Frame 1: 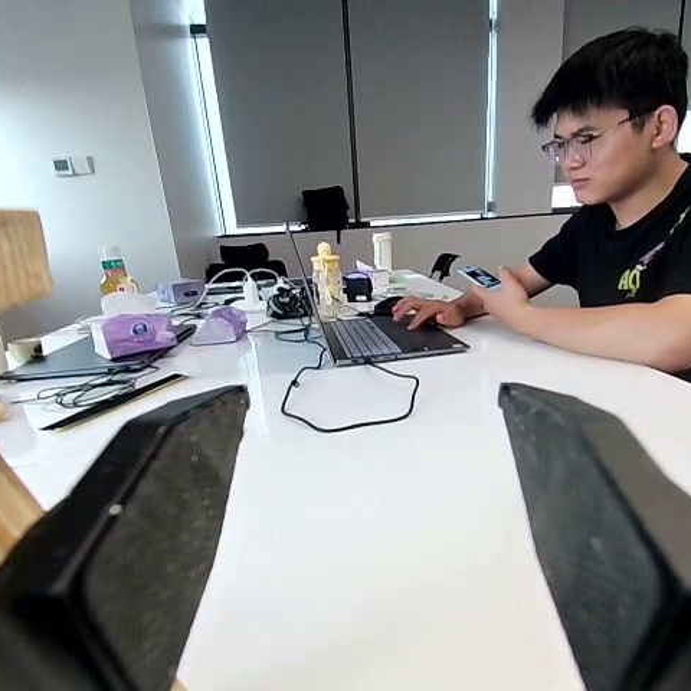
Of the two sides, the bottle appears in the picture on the left.
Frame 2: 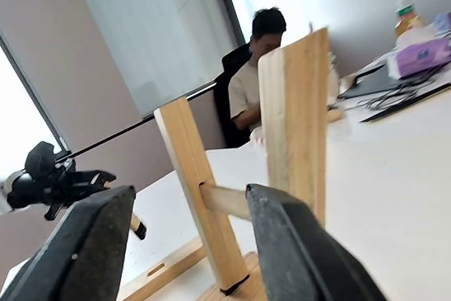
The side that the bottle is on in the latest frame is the right.
